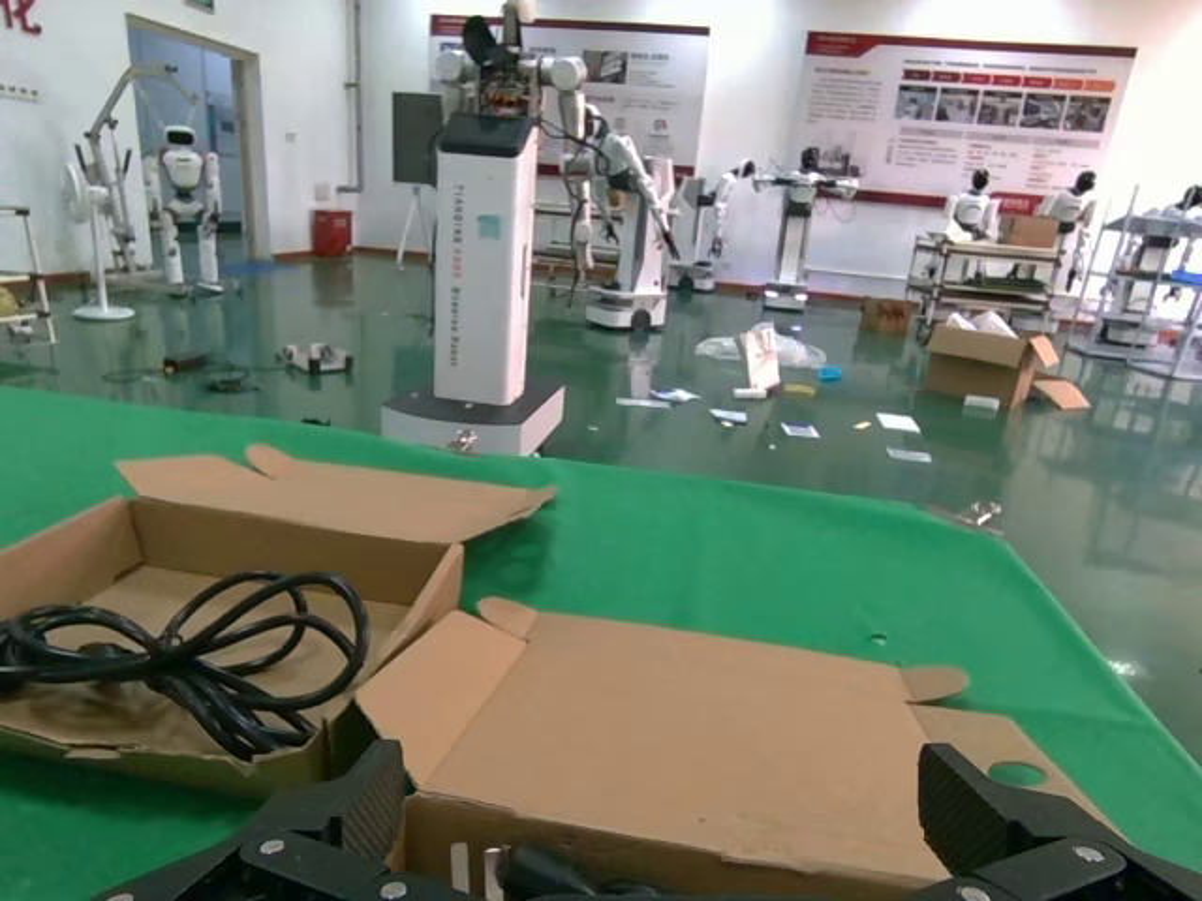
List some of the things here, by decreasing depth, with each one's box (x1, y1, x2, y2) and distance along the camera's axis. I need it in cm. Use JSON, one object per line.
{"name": "white humanoid robot", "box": [669, 160, 755, 293], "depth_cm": 680.2}
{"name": "red box", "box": [314, 210, 353, 257], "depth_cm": 679.3}
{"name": "white humanoid robot", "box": [753, 148, 858, 312], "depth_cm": 675.1}
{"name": "red and white poster", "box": [428, 15, 710, 173], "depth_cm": 655.1}
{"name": "red and white poster", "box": [798, 32, 1136, 212], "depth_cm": 626.6}
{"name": "white humanoid robot", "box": [945, 169, 999, 282], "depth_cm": 604.6}
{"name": "metal cart", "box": [907, 233, 1063, 342], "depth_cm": 588.7}
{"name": "white humanoid robot", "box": [1037, 171, 1097, 291], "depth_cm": 569.6}
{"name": "white humanoid robot", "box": [563, 105, 680, 330], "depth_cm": 561.1}
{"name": "white humanoid robot", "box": [143, 126, 223, 293], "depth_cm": 536.7}
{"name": "clear plastic bag", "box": [695, 332, 826, 370], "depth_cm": 485.9}
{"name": "white standing fan", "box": [64, 163, 135, 321], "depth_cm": 478.5}
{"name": "open cardboard box", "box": [924, 325, 1089, 409], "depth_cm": 428.2}
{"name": "metal cart", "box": [0, 206, 56, 345], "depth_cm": 416.3}
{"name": "white humanoid robot", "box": [381, 2, 586, 456], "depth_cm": 251.0}
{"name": "open cardboard box", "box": [0, 447, 554, 796], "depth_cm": 51.3}
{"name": "coiled black cable", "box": [0, 571, 370, 760], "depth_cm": 34.4}
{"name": "open cardboard box", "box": [357, 599, 1089, 899], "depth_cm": 33.9}

